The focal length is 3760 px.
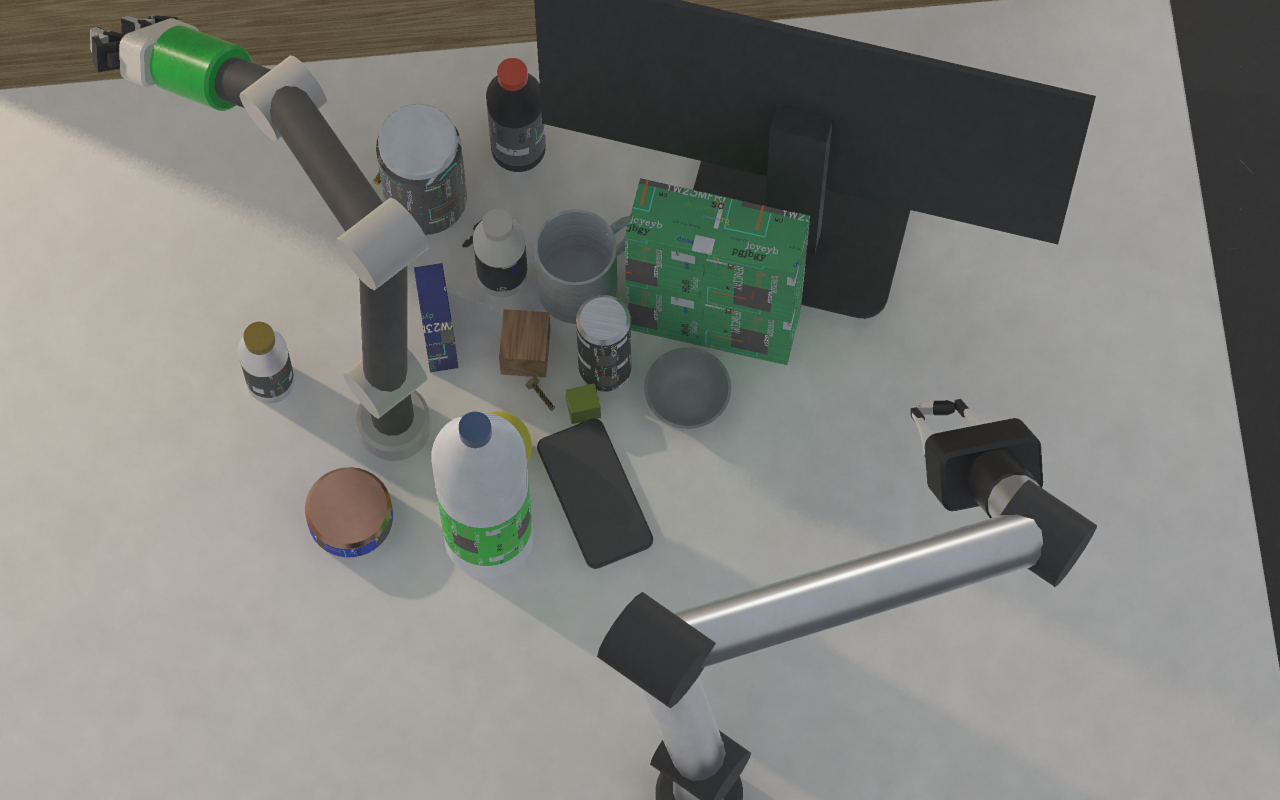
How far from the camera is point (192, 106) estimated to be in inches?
152.63

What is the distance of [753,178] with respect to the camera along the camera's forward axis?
3835mm

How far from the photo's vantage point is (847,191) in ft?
12.170

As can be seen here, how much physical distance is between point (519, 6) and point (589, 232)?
1.675 feet

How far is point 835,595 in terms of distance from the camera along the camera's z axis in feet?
9.944

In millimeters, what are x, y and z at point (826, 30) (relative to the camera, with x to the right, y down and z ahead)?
(194, -384, 3905)

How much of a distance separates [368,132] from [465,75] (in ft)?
0.387

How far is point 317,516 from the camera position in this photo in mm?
3680

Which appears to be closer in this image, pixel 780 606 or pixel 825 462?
pixel 780 606

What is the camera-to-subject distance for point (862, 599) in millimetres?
3046

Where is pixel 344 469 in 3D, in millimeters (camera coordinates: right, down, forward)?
(-291, 68, 3698)

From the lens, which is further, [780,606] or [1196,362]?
[1196,362]

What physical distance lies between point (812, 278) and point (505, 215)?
0.329 meters

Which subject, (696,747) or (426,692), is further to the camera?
(426,692)

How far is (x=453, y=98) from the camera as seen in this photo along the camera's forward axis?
3.879 m

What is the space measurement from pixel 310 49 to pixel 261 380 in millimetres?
655

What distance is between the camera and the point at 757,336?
3719 mm
